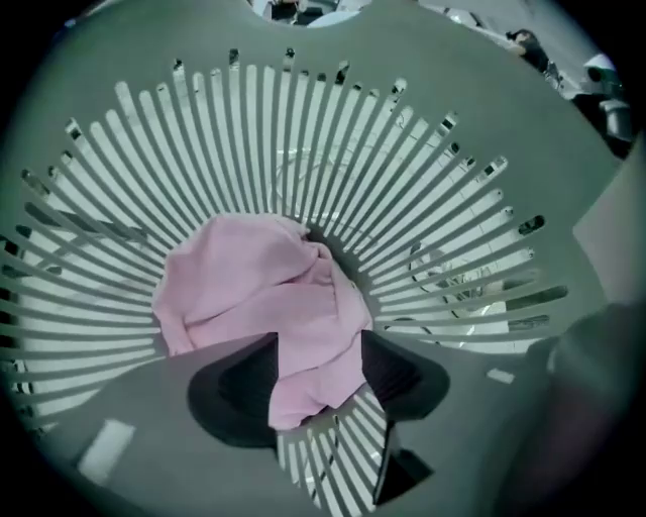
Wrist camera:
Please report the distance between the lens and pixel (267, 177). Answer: around 298 mm
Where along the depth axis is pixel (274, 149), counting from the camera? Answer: around 130 mm
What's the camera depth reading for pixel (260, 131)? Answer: around 110 mm
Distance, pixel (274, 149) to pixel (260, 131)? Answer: around 22 mm
